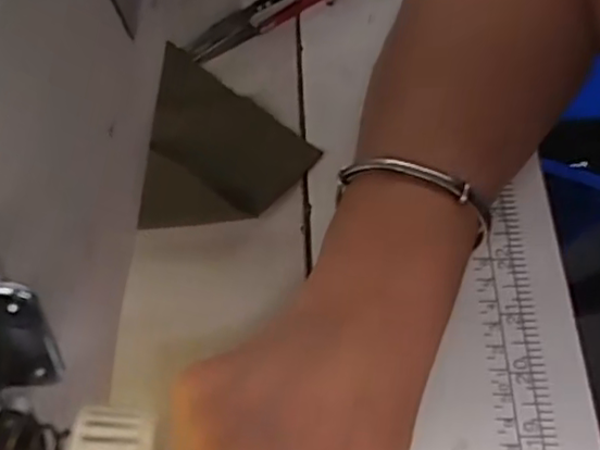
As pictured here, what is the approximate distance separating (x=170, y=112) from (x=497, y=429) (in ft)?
0.692

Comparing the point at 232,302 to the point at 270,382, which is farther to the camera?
the point at 232,302

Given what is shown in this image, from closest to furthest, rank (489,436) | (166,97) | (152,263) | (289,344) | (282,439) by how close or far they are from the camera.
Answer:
(282,439) → (289,344) → (489,436) → (152,263) → (166,97)

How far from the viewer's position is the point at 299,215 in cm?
32.1

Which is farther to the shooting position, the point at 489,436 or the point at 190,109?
the point at 190,109

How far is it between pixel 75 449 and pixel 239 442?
0.492ft

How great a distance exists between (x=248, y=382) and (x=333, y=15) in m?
0.221

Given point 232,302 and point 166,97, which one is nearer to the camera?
point 232,302

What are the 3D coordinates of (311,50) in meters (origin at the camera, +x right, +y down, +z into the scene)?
(0.006, -0.091, 0.356)

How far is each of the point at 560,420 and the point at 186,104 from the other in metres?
0.225

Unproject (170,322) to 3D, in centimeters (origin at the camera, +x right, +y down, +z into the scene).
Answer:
(-5.8, 4.3, 29.9)

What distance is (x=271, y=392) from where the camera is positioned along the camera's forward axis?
0.734ft

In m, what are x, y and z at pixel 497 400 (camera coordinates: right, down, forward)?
(0.081, 0.072, 0.286)

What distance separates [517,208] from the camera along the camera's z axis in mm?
314

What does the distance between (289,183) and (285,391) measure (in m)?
0.128

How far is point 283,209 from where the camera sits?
1.048ft

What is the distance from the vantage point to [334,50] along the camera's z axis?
1.167 feet

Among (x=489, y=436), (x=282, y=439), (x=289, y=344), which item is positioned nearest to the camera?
(x=282, y=439)

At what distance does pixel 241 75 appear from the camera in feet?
1.160

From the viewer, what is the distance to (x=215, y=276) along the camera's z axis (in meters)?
0.309

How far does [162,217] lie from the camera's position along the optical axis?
0.329 m

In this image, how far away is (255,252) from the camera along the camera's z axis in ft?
1.030

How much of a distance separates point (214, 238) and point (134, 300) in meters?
0.046
